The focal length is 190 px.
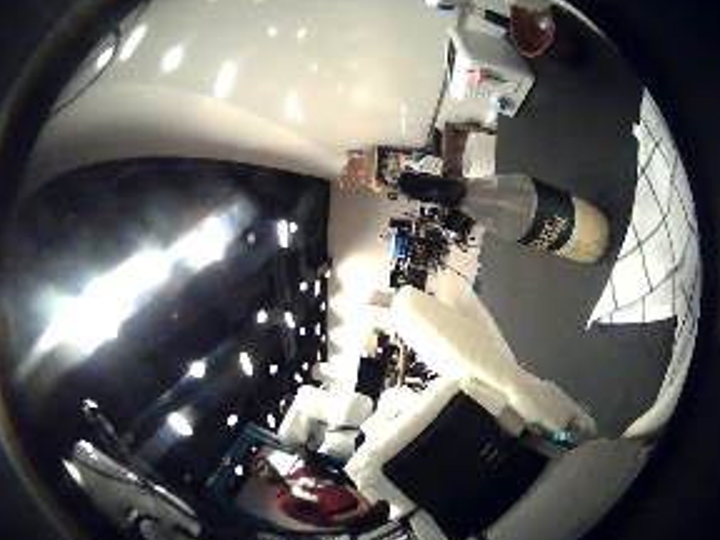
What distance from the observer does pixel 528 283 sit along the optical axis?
0.311 meters

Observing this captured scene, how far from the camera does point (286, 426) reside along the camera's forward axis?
1.373ft

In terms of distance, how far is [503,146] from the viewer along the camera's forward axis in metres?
0.415

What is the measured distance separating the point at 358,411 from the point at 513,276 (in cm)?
49.8

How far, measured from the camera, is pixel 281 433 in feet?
1.333

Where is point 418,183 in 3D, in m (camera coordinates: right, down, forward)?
(0.052, -0.077, 0.155)

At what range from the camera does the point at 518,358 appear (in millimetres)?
287

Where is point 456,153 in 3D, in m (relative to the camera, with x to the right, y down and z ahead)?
(0.639, -0.773, 1.043)

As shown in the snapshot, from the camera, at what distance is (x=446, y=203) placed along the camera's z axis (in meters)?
0.170

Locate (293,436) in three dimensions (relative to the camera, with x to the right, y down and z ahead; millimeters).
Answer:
(-188, 476, 402)

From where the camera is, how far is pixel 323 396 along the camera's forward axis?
0.449 metres

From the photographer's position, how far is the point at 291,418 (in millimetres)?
434

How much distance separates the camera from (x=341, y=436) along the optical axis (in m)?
0.318
